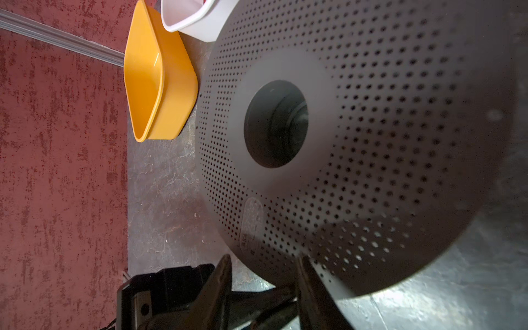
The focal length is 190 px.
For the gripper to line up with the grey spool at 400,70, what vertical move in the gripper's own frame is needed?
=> 8.4 centimetres up.
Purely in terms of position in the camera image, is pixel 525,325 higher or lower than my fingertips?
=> Lower.
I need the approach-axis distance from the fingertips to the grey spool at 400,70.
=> 2.2 centimetres.
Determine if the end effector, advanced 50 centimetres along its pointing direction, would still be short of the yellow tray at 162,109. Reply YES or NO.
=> NO.
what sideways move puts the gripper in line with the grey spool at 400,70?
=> 5.9 centimetres to the right.
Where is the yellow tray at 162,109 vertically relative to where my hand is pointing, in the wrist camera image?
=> 2.3 centimetres up.
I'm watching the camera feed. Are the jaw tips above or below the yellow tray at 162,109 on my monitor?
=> Below.
